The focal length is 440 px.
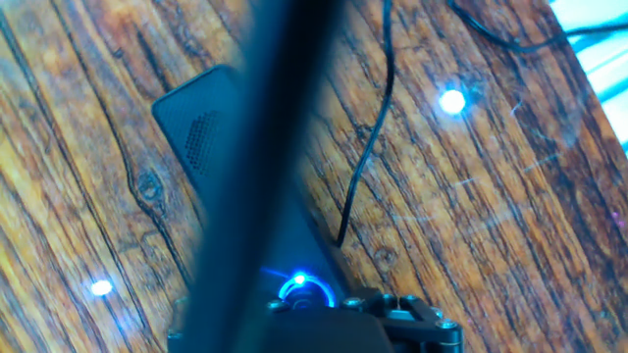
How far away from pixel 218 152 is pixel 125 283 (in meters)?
0.15

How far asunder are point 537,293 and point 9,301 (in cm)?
40.9

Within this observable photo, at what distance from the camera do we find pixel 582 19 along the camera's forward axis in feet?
1.01

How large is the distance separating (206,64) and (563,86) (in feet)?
0.84

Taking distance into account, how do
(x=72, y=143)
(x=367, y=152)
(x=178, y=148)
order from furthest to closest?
(x=72, y=143)
(x=367, y=152)
(x=178, y=148)

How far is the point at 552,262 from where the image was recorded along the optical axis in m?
0.33

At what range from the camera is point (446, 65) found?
1.039 feet

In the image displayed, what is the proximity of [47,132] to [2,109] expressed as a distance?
0.04 m

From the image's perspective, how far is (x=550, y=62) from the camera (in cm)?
31.2

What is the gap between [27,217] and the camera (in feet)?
1.13

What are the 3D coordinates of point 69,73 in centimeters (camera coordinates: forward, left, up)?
(33.2, 18.6, 8.2)

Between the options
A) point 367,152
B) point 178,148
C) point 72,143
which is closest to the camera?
point 178,148

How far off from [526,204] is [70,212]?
34.3cm

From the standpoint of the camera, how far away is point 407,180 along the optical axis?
0.33m

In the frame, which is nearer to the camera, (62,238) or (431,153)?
(431,153)

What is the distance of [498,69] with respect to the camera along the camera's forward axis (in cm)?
31.5

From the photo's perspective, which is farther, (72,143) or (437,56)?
(72,143)

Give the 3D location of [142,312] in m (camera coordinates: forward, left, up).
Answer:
(0.347, 0.137, -0.101)

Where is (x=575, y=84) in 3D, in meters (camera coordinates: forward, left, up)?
(0.312, -0.181, 0.069)

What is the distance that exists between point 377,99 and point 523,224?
14.0 centimetres

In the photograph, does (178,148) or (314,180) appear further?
(314,180)

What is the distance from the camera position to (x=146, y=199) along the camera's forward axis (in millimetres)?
338

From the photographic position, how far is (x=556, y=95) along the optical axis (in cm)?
31.4
